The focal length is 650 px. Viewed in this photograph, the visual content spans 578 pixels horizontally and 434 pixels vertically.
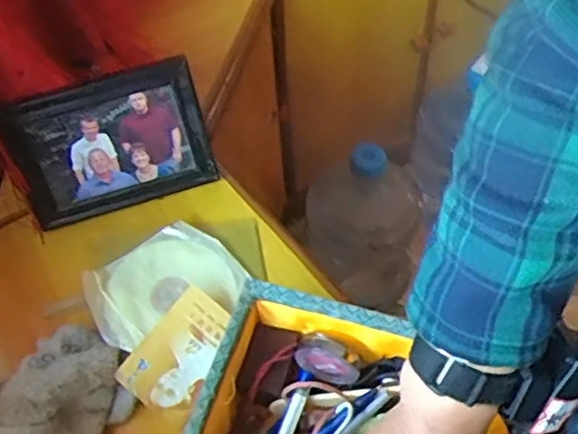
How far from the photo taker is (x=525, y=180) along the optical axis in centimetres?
31.8

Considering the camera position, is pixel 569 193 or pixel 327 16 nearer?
pixel 569 193

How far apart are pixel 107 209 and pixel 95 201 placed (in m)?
0.015

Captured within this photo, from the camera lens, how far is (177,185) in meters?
0.662

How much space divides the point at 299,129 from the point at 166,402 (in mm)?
753

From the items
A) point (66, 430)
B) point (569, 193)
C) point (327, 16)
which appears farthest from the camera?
point (327, 16)

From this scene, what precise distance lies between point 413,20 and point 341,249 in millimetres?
429

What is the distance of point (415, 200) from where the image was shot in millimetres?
1125

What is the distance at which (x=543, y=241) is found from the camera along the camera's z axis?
0.322 metres

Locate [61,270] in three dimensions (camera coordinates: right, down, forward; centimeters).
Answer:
(-22.9, 5.3, 65.4)

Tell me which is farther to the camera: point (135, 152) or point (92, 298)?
point (135, 152)

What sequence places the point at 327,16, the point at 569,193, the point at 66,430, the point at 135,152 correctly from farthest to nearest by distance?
the point at 327,16, the point at 135,152, the point at 66,430, the point at 569,193

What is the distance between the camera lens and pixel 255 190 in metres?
1.222

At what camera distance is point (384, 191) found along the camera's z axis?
1.128 m

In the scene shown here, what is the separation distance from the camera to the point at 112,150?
2.075ft

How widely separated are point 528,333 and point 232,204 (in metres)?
0.362

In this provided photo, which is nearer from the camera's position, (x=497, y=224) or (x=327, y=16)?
(x=497, y=224)

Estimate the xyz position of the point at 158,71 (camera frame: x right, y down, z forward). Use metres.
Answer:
(-0.120, -0.134, 0.597)

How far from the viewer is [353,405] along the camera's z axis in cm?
46.9

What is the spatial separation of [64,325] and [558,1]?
472mm

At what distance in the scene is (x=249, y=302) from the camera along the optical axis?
485mm

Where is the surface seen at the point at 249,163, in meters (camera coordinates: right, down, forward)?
(-0.070, -0.095, 1.166)

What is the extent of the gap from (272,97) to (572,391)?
0.804m
